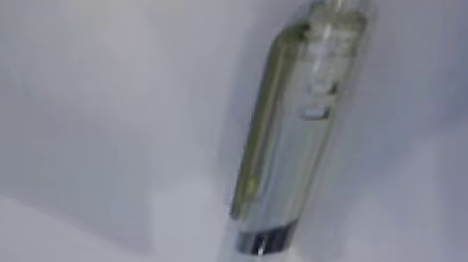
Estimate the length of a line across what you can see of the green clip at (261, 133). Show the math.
Actual size ≈ 4.1 cm
Edge pixels: (237, 217), (292, 27)
Size in the image = √((292 - 237)² + (217 - 27)²) = 198 px
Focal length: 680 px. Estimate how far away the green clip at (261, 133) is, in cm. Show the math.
Depth = focal length · actual size / size in the image = 680 · 4.1 / 198 = 14.1 cm
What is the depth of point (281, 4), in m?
0.128
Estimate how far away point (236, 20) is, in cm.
13.1
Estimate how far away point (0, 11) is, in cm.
13.5
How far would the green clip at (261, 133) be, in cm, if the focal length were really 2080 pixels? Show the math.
Depth = focal length · actual size / size in the image = 2080 · 4.1 / 198 = 43.1 cm
